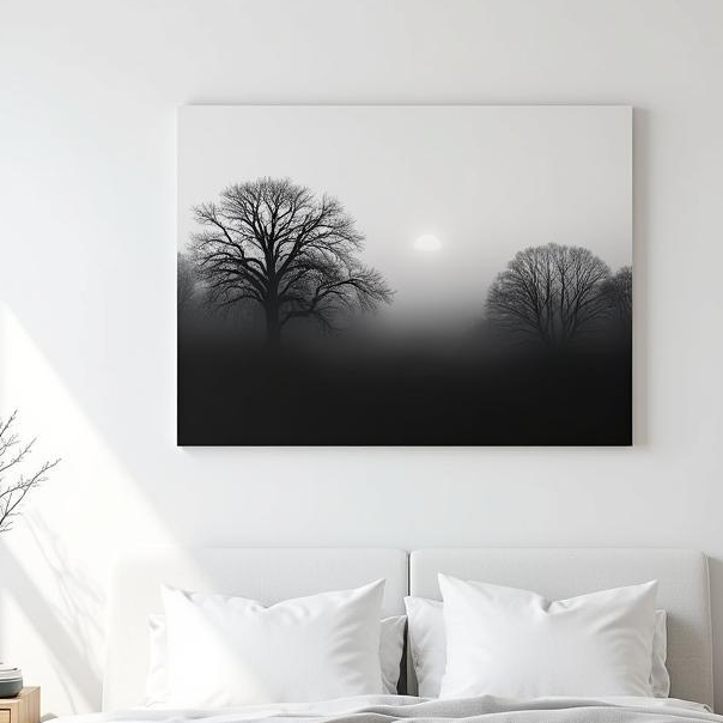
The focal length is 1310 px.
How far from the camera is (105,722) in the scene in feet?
11.2

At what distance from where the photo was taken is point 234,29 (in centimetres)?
446

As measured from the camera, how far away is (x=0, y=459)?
4.44m

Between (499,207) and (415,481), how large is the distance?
96 centimetres

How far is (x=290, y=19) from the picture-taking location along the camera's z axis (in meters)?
4.46

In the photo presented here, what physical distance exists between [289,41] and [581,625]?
2150mm

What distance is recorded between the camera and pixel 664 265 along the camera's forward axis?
173 inches

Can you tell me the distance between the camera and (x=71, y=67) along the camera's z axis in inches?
176

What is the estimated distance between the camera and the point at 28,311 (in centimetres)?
446

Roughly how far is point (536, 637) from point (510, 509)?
0.60 m

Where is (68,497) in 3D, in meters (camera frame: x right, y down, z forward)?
(-0.98, 0.46, 4.42)

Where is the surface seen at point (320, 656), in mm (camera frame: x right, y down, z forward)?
(-122, 873, 3855)

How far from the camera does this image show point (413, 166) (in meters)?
4.37

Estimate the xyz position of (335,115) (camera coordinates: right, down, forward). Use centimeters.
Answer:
(-8, -82, 438)

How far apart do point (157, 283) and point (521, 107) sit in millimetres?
1355

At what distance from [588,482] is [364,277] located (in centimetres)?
102

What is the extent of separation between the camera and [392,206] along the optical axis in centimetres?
437

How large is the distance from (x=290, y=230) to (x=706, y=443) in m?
1.57
